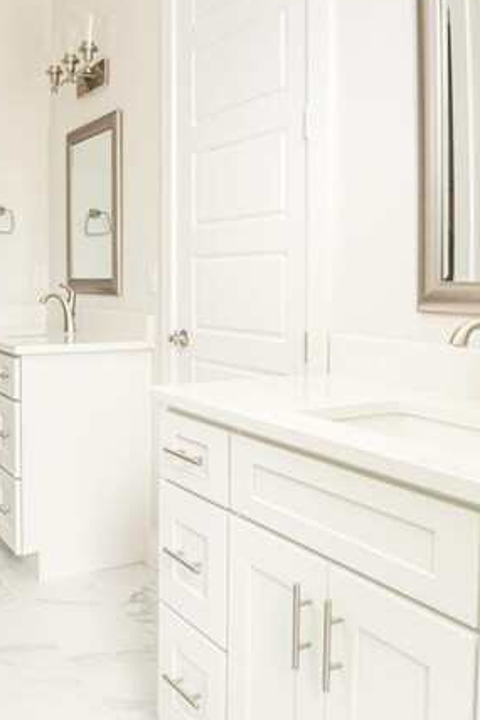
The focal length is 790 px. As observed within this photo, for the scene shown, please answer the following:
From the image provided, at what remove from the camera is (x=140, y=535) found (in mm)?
3069

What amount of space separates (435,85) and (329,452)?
92 centimetres

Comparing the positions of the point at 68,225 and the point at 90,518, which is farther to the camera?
the point at 68,225

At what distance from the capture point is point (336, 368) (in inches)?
80.8

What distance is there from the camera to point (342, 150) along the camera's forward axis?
79.4 inches

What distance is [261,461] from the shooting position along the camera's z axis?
4.76 feet

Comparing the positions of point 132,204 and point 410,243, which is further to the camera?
point 132,204

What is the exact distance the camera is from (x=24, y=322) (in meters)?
3.96

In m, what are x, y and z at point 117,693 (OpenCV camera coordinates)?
(-0.33, 0.86, 2.10)

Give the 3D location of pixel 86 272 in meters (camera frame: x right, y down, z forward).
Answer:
(-0.70, -0.41, 3.52)

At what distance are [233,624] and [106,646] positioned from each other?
95 cm

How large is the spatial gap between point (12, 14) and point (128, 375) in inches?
83.6

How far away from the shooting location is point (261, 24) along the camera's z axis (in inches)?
89.4

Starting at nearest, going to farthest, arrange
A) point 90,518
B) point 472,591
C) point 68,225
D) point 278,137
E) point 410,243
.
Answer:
point 472,591 → point 410,243 → point 278,137 → point 90,518 → point 68,225

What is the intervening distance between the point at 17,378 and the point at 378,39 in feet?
5.36

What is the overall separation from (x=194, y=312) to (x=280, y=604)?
144cm

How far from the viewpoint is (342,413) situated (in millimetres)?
1600

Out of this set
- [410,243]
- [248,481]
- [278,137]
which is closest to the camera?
[248,481]

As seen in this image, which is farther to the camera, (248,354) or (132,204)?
(132,204)

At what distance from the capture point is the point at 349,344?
2.01m

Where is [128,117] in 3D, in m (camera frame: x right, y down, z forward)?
(-0.45, -0.99, 3.10)

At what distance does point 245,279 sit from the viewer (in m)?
2.42

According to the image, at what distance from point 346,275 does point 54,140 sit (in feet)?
7.90
